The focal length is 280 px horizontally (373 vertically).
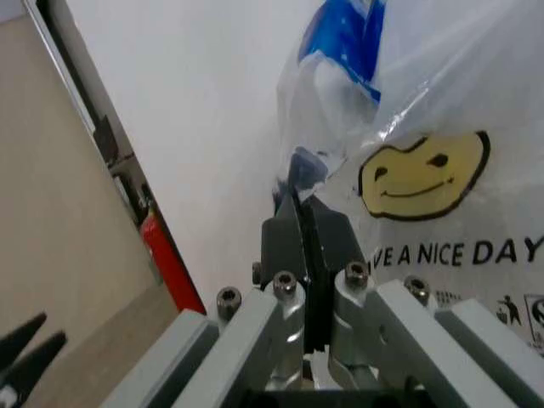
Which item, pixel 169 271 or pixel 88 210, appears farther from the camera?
pixel 88 210

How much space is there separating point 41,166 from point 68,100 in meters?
0.334

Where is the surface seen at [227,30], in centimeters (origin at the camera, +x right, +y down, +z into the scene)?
(-7.2, -23.0, 48.0)

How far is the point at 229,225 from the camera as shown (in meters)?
0.691

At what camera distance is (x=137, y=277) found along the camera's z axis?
1.874 metres

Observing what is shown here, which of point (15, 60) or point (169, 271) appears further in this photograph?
point (15, 60)

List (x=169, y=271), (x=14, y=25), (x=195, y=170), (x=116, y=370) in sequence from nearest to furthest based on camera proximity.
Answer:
(x=195, y=170) → (x=169, y=271) → (x=116, y=370) → (x=14, y=25)

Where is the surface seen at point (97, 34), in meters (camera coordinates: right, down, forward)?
(-0.460, -0.344, 0.732)

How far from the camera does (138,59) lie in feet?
2.182

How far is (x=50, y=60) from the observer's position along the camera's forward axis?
161.5 cm

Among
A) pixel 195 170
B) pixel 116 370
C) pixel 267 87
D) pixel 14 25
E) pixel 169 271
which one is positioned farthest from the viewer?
pixel 14 25

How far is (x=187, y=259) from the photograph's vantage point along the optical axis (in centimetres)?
90.8

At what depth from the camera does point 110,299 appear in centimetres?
177.9

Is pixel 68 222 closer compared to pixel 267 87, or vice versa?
pixel 267 87

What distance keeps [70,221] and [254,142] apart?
5.459 ft

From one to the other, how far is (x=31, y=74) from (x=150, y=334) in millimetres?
1320

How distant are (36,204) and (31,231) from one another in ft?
0.396

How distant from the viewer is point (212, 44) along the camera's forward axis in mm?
513

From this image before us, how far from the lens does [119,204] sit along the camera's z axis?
71.88 inches

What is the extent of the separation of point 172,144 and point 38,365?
56.0 cm

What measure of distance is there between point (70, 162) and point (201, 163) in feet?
4.829

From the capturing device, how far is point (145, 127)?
2.491 ft

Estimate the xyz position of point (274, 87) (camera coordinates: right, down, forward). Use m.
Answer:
(0.009, -0.149, 0.464)
